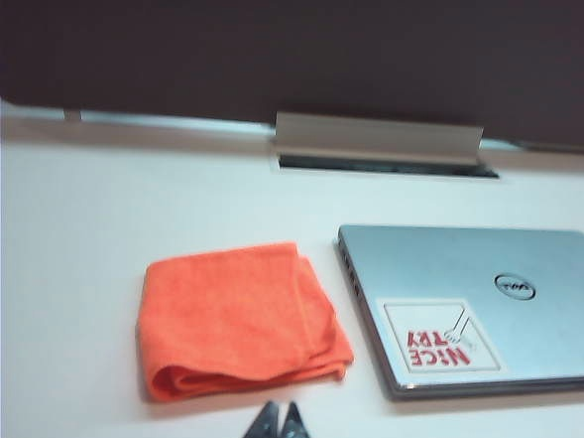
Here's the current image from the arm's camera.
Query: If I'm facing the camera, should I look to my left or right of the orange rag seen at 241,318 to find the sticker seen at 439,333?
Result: left
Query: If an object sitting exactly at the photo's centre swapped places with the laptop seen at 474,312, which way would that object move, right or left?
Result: right
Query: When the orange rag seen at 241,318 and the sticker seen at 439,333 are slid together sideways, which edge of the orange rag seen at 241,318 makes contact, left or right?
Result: right
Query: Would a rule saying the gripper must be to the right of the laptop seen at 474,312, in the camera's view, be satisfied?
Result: no
